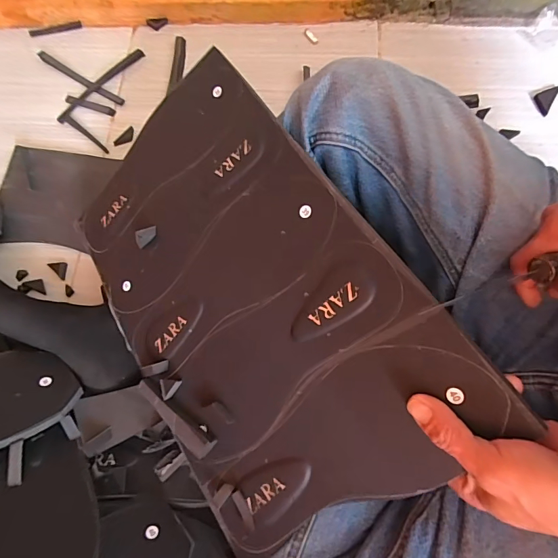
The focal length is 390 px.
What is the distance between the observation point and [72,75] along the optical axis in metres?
0.62

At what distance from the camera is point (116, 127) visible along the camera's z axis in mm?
588

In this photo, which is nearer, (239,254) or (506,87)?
(239,254)

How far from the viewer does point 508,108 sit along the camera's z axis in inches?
22.37

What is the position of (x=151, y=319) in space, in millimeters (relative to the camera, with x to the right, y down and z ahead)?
(-130, 41, 400)

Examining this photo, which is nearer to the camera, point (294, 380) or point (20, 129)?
point (294, 380)

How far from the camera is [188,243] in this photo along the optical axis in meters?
0.39

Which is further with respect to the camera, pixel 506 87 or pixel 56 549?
pixel 506 87

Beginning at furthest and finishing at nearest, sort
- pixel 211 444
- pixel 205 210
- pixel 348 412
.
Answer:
pixel 205 210 → pixel 211 444 → pixel 348 412

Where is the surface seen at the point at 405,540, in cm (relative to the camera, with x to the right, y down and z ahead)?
(10.0, 20.7, 31.1)

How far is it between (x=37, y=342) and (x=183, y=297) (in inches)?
7.27

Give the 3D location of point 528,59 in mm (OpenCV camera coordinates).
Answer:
(375, -330, 593)

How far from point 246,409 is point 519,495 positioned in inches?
7.98

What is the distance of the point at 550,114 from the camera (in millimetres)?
563

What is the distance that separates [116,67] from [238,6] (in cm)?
21.3

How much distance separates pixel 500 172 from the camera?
0.35m

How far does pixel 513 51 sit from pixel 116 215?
62.5 centimetres

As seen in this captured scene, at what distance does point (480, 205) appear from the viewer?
35.6cm

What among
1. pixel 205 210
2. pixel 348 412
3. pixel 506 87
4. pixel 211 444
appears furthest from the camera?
pixel 506 87

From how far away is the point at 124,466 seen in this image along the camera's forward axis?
1.312 ft

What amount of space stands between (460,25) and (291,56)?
0.27 m

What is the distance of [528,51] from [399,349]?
0.59 metres

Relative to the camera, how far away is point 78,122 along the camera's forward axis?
1.948 ft
